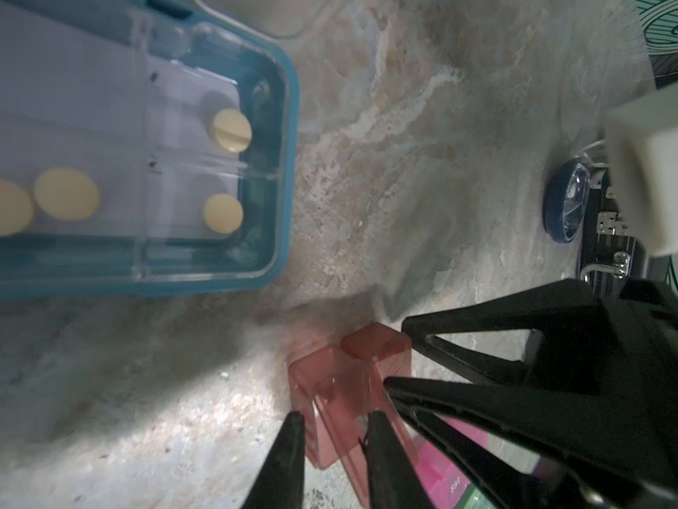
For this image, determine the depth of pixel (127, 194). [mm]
77 mm
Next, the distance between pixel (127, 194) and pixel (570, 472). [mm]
148 mm
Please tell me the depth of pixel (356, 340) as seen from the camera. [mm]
136 mm
